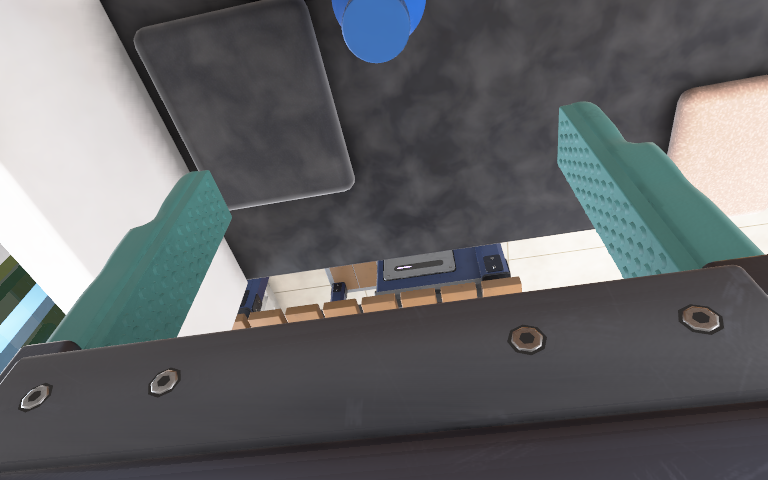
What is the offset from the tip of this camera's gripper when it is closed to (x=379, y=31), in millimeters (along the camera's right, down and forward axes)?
(-2, -103, 132)

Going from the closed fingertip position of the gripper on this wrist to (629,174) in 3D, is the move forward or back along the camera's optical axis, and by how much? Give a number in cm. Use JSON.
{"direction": "back", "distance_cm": 4.8}

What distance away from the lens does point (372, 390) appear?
58mm

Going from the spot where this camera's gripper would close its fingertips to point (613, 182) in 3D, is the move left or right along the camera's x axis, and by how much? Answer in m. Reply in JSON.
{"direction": "right", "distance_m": 0.052}

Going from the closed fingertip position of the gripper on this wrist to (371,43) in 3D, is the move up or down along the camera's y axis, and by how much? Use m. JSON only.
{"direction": "up", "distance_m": 0.098}

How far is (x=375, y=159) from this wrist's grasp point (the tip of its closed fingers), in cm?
41.7

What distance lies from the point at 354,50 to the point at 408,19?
0.038 meters

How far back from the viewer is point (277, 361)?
6.5 centimetres

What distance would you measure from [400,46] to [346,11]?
3.8 centimetres

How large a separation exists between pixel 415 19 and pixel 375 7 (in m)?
0.080

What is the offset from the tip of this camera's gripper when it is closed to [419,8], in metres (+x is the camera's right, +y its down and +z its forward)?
(0.027, -0.146, 0.190)

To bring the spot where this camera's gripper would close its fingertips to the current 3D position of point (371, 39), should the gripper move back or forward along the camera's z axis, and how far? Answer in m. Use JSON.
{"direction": "forward", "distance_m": 0.135}

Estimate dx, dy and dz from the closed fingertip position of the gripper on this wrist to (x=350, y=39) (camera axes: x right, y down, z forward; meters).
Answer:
(-0.020, -0.100, 0.135)

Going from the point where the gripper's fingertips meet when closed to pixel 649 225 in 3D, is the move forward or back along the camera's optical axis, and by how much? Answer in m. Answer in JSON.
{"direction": "back", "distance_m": 0.061}

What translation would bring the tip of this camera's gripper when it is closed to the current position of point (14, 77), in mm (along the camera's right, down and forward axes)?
(-274, -97, 194)

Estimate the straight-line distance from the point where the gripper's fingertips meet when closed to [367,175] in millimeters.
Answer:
429

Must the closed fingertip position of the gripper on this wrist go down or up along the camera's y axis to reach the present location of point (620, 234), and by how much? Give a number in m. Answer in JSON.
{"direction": "down", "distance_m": 0.023}

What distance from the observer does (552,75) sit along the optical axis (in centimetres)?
49.7

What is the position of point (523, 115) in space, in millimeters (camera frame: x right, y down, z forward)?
(158, -141, 525)

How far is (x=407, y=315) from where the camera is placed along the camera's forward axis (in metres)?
0.067
